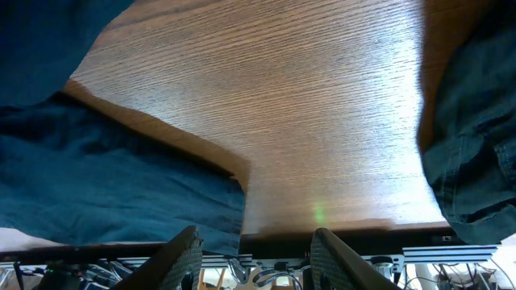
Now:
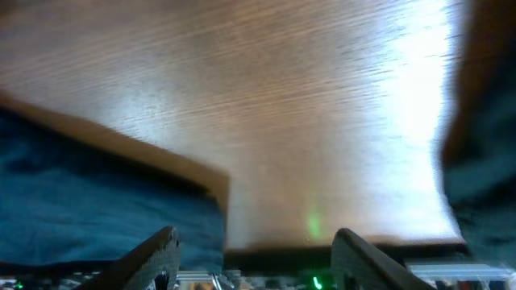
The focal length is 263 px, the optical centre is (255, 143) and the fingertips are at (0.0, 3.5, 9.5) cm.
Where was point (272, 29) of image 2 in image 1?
[287, 42]
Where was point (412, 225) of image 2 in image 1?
[402, 210]
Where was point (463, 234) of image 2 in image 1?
[446, 218]
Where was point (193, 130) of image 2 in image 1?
[222, 118]
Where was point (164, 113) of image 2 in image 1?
[203, 104]
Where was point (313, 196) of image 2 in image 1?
[317, 178]
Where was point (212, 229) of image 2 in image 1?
[232, 212]
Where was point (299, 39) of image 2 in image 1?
[307, 49]
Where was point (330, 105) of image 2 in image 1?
[329, 98]
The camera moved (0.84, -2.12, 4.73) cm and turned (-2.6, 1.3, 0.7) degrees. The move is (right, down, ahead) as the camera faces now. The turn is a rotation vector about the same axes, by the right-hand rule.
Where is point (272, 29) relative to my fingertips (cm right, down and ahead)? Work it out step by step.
In image 1: (287, 42)
Lens distortion: small
With the camera's turn undone = (287, 42) rotated by (2.6, -1.3, -0.7) degrees = (280, 28)
Parallax in x = 280 - 272 = 8 px, too small to triangulate
Depth by eye: about 11.4 cm
Right of the camera = (x - centre x) * depth / focal length = (272 - 255) * 11.4 / 263 = 0.7 cm
Down from the camera = (y - centre y) * depth / focal length = (29 - 143) * 11.4 / 263 = -4.9 cm
From the fingertips = (right, down, depth) - fingertips = (0.7, -4.9, 11.4) - (0.0, 3.5, 9.5) = (0.7, -8.4, 1.9) cm
If I closed now, would that point be between the fingertips? no
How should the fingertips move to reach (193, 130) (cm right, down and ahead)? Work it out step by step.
In image 1: (222, 118)
Lens distortion: small
With the camera's turn undone = (222, 118) rotated by (2.6, -1.3, -0.7) degrees = (215, 106)
Parallax in y = 106 - 130 = -24 px
Pixels from centre = 106 - 143 = -37 px
Depth = (focal length * move down - pixels from centre * move ahead) / parallax = (263 * (-2.12) - (-37) * 4.73) / (-24) = (-557.56 - (-175.01)) / (-24) = -382.55 / (-24) = 15.9 cm
Right of the camera = (x - centre x) * depth / focal length = (193 - 255) * 15.9 / 263 = -3.7 cm
Down from the camera = (y - centre y) * depth / focal length = (130 - 143) * 15.9 / 263 = -0.8 cm
From the fingertips = (right, down, depth) - fingertips = (-3.7, -0.8, 15.9) - (0.0, 3.5, 9.5) = (-3.7, -4.3, 6.4) cm
If I closed now, would that point be between the fingertips? no
